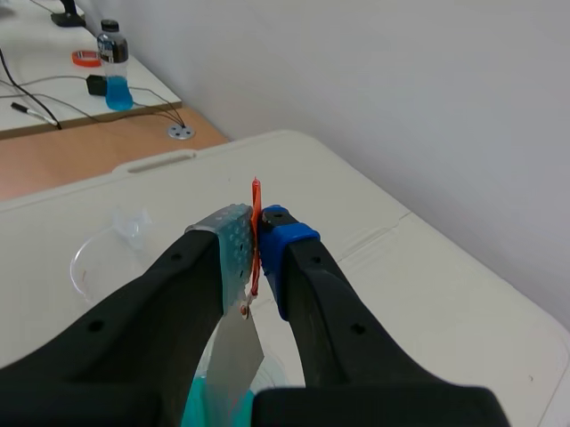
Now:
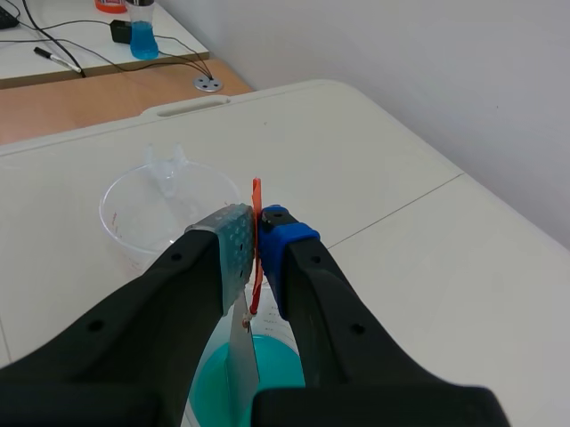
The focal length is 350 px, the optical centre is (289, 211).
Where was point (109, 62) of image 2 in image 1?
[84, 114]
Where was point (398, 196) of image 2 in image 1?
[351, 236]
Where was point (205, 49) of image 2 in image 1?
[177, 98]
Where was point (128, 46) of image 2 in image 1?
[104, 98]
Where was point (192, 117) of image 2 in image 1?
[161, 172]
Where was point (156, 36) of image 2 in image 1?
[130, 88]
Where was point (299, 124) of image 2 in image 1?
[261, 174]
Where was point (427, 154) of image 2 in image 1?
[379, 195]
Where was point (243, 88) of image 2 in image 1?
[214, 136]
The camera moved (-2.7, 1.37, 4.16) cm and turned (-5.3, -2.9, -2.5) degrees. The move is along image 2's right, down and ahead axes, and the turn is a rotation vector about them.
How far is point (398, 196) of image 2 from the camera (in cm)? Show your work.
Same point in image 1: (351, 236)
Lens distortion: small
With the camera's turn undone = (351, 236) rotated by (5.3, 2.9, 2.5) degrees = (369, 207)
Parallax in x = 369 - 398 = -29 px
Pixels from centre = 369 - 289 = 80 px
Depth = (focal length · move right - pixels from centre · move ahead) / parallax = (350 · (-2.7) - 80 · 4.16) / (-29) = (-945 - 332.8) / (-29) = -1277.8 / (-29) = 44.1 cm
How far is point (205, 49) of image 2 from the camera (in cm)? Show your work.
Same point in image 1: (177, 98)
Lens distortion: small
With the camera's turn undone = (177, 98) rotated by (5.3, 2.9, 2.5) degrees = (198, 58)
Parallax in y = 58 - 49 = 9 px, too small to triangulate
Estimated depth ≈ 101.2 cm
